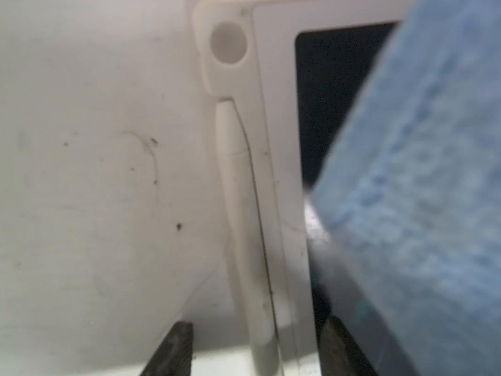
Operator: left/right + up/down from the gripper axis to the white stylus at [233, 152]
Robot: Left by 0.2 inches, up by 2.1 inches.
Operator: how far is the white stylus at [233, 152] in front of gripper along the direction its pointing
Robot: 0.4 inches.
